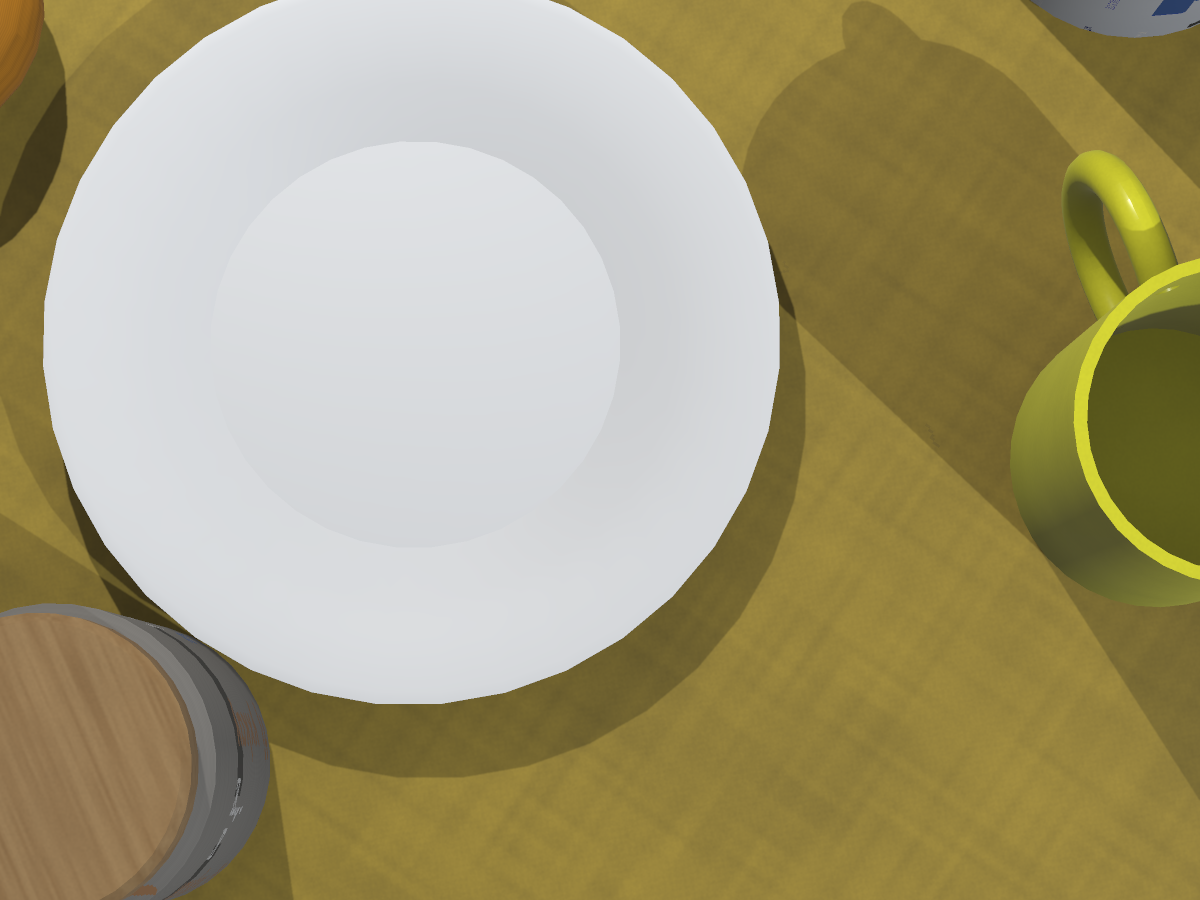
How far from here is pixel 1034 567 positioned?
0.75 metres

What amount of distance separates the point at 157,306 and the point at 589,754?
15.8 cm

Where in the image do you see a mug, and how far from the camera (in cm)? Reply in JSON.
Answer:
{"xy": [1122, 407], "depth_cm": 75.4}

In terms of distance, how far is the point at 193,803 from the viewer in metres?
0.63

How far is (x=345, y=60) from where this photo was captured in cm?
75.4

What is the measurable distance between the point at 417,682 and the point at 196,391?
0.10 meters

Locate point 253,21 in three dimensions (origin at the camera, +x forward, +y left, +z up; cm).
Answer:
(74.8, 8.8, 10.9)

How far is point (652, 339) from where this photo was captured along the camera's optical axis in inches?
29.62

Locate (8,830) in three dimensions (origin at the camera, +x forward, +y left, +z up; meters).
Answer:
(0.616, 0.123, -0.079)

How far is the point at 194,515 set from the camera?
2.439ft

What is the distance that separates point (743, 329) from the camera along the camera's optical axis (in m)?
0.74

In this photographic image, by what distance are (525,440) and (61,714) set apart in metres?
0.17

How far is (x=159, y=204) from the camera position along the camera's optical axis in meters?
0.75

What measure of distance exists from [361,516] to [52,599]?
0.268ft

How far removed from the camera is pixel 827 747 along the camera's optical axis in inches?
29.52
